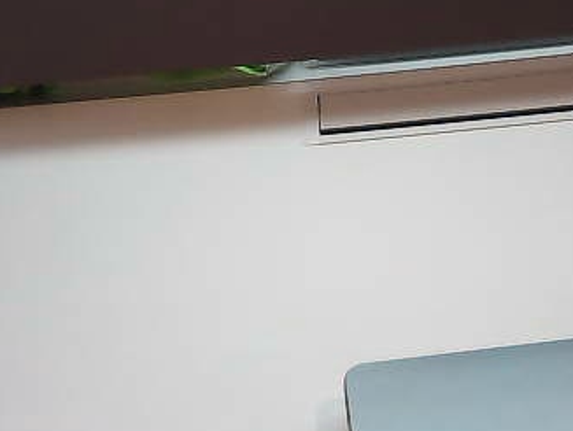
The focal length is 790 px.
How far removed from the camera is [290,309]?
0.408 meters

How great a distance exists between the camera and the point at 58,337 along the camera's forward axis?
1.354ft

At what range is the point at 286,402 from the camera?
34.5cm

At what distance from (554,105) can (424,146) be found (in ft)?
0.401

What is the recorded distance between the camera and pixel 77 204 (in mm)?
551

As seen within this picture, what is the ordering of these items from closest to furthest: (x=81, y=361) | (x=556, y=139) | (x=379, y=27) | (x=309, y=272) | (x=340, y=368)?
(x=340, y=368), (x=81, y=361), (x=309, y=272), (x=556, y=139), (x=379, y=27)

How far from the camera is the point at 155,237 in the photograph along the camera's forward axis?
1.623 feet

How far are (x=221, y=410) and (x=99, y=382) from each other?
6.5 centimetres

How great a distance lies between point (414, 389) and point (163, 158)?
1.132 ft

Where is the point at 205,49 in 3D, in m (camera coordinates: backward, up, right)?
(-0.722, 0.148, -0.071)

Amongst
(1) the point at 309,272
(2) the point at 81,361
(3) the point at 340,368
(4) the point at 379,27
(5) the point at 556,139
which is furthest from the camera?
(4) the point at 379,27

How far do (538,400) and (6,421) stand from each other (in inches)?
9.00

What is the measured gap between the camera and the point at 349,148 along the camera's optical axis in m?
0.583

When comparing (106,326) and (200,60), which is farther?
(200,60)

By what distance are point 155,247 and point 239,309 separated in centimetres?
9.2

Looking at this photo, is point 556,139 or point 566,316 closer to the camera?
point 566,316

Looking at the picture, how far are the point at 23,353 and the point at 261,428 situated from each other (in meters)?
0.140

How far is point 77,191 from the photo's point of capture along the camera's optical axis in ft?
1.868

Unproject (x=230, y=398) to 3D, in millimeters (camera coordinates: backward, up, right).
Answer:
(-351, -81, -25)

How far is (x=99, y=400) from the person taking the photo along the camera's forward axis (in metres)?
0.364

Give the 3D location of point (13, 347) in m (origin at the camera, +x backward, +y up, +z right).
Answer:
(-0.410, -0.066, -0.136)

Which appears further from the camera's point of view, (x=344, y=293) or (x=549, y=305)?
(x=344, y=293)

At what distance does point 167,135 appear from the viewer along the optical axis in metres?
0.645
